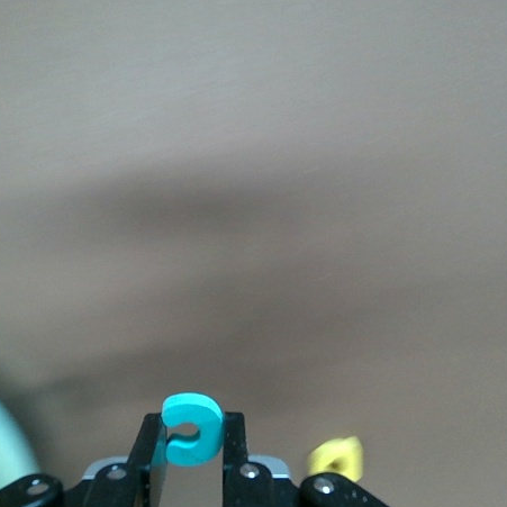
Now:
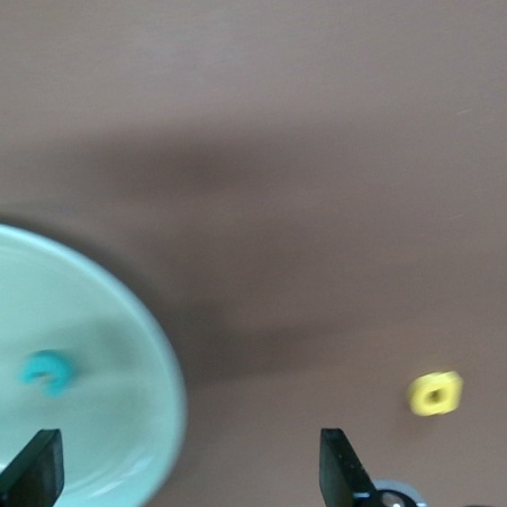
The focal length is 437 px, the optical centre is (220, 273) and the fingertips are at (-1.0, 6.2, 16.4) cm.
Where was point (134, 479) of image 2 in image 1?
out of view
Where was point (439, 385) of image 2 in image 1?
[339, 453]
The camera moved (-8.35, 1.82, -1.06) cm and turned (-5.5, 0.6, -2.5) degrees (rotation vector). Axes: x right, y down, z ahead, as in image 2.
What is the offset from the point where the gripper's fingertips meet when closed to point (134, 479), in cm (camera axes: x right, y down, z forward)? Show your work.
Same point in image 1: out of view, so can't triangulate
Depth by eye ≈ 24.0 cm
Right of the camera = (x - centre x) × depth / focal length = (134 - 220) × 24.0 / 437 = -4.7 cm
Down from the camera = (y - centre y) × depth / focal length = (479 - 273) × 24.0 / 437 = 11.3 cm
From the fingertips = (right, down, depth) - fingertips = (-4.7, 11.3, 24.0) - (-1.0, 6.2, 16.4) = (-3.7, 5.1, 7.6) cm
If I closed now, would that point be between the fingertips? no
